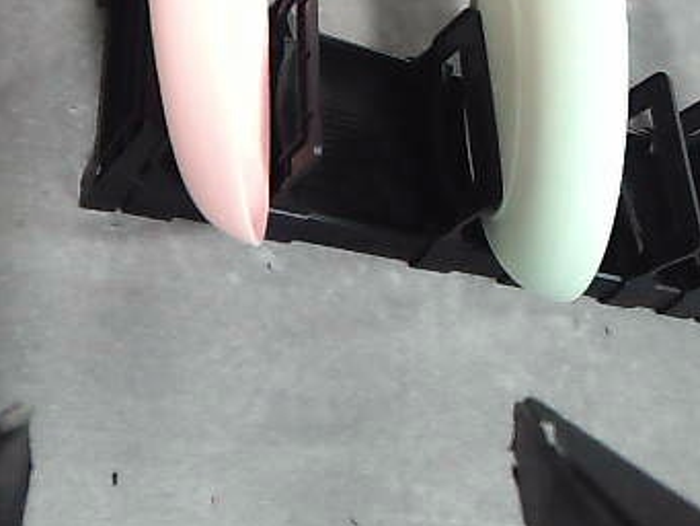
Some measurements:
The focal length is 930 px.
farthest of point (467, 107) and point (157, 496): point (467, 107)
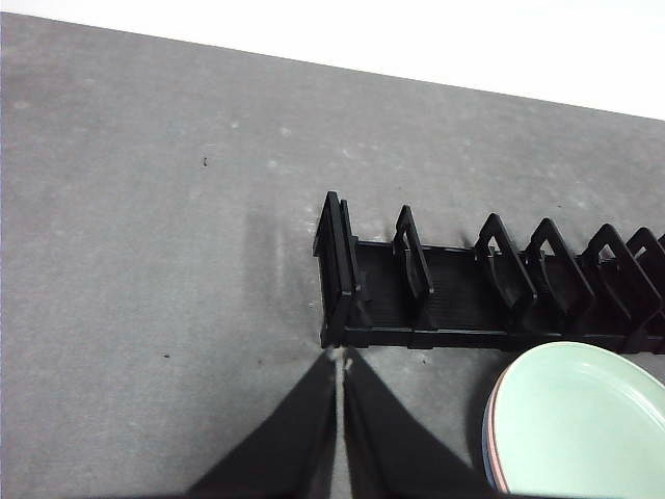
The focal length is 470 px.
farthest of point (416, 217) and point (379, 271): point (416, 217)
